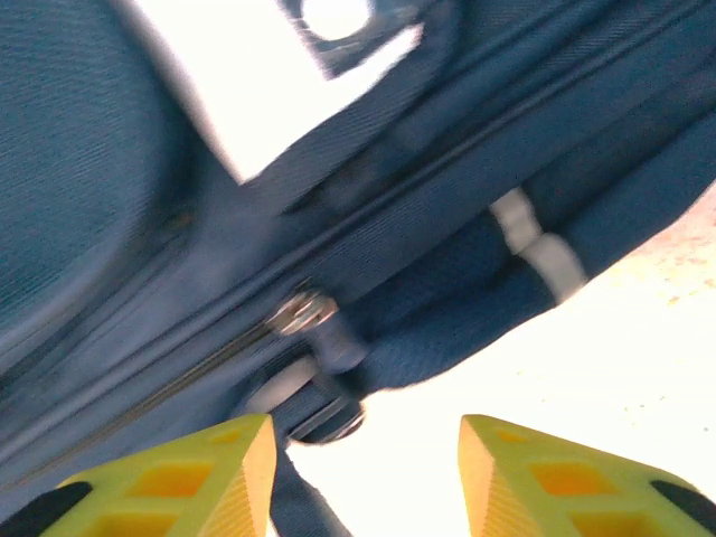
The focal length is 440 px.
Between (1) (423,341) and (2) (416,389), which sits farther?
(2) (416,389)

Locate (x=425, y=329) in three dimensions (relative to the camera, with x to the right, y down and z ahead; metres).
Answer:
(0.022, 0.019, 0.149)

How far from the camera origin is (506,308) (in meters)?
0.148

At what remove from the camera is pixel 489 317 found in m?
0.148

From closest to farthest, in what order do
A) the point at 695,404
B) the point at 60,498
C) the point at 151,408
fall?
the point at 60,498 → the point at 151,408 → the point at 695,404

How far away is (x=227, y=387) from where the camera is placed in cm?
14.7

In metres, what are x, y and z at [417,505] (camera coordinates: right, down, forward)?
(0.028, 0.110, 0.206)

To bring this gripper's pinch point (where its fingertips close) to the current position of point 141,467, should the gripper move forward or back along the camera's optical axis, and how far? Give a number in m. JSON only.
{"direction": "back", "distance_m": 0.024}

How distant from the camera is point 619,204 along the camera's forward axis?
0.481 ft

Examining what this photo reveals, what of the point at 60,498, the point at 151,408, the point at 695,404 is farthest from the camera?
the point at 695,404

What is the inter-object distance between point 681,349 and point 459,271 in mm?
118

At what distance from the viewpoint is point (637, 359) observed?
0.626 feet

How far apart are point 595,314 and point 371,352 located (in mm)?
110

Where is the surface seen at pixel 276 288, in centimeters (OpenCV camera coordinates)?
(-2.6, 0.5, 13.7)

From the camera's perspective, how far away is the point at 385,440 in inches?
8.18

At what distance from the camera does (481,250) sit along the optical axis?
0.148m

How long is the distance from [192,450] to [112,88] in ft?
0.276

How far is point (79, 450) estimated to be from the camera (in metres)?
0.145

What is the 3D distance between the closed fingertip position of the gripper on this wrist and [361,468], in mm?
131

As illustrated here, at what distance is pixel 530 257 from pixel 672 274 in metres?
0.088

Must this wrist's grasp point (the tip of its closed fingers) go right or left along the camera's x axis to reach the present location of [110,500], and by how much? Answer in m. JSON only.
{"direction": "left", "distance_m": 0.036}

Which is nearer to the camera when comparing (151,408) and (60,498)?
(60,498)

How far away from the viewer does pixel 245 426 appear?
82 mm

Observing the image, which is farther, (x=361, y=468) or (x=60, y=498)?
(x=361, y=468)

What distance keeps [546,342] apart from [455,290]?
7.4 cm

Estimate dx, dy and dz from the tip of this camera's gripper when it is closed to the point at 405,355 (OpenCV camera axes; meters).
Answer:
(0.014, -0.007, 0.055)

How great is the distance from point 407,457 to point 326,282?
11.3 cm
